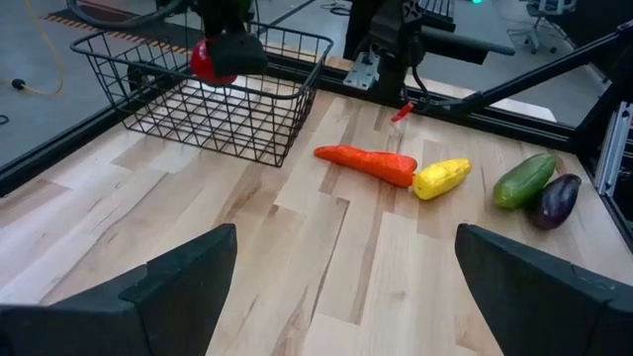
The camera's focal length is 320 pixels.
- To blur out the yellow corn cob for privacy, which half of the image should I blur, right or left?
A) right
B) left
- A
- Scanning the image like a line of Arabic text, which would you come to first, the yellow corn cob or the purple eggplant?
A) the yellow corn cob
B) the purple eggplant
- B
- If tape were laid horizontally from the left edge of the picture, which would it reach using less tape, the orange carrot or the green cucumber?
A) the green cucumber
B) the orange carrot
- B
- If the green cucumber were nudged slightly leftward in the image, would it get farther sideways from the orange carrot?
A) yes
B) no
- B
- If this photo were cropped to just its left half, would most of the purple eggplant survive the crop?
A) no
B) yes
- A
